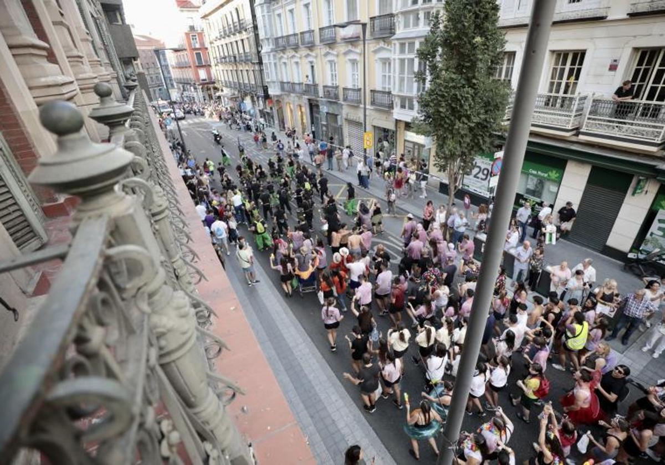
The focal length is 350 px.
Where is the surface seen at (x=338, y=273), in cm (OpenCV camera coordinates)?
(16, 109, 930)

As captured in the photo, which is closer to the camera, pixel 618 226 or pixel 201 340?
pixel 201 340

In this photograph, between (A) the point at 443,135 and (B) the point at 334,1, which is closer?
(A) the point at 443,135

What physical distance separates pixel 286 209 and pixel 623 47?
41.7 feet

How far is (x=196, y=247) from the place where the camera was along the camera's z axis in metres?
6.22

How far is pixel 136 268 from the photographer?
4.66ft

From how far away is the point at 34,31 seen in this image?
607 centimetres

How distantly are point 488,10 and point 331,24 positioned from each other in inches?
680

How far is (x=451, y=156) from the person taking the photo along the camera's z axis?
11078 mm

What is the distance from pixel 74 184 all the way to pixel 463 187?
17282mm

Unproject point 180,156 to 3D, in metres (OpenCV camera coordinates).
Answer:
(-10.60, -5.31, 24.16)

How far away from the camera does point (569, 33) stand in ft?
38.2

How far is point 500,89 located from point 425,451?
959 cm

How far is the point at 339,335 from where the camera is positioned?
888 cm

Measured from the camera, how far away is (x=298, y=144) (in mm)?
24875

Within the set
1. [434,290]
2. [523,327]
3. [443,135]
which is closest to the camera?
[523,327]

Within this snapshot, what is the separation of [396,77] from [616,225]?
1224 centimetres

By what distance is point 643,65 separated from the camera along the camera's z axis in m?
10.3

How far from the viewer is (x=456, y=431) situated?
4105mm

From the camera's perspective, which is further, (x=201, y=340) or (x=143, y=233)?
(x=201, y=340)

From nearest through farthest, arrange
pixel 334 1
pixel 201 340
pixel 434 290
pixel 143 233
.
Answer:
pixel 143 233 → pixel 201 340 → pixel 434 290 → pixel 334 1

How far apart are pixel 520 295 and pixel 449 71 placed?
21.1ft

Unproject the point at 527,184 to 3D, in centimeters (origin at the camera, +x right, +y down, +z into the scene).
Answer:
(804, -198, 1431)
